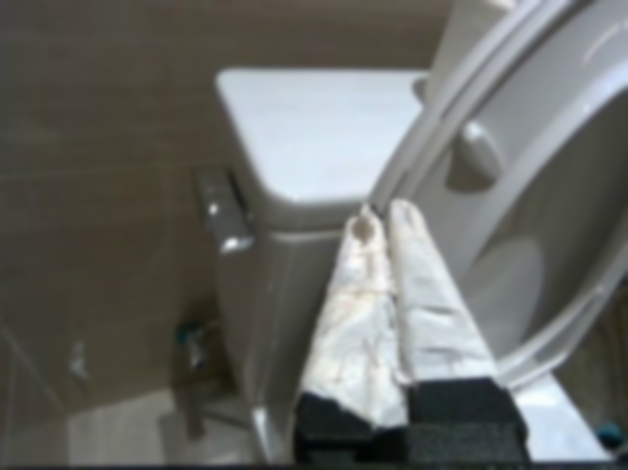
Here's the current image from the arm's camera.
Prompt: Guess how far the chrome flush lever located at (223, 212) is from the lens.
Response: Approx. 29 centimeters

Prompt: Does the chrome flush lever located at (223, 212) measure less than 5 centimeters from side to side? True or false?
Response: True

